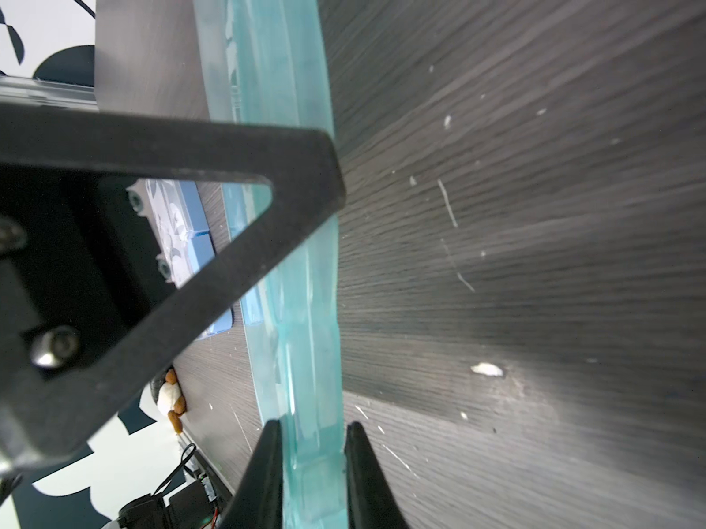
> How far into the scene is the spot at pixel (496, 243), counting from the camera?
~98 mm
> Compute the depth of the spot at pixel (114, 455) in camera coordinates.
~603 mm
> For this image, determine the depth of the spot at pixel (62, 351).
~53 mm
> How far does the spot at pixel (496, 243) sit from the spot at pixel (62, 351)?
~114 mm
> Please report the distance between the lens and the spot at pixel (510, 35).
~84 mm
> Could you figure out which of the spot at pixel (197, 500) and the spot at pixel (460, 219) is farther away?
the spot at pixel (197, 500)
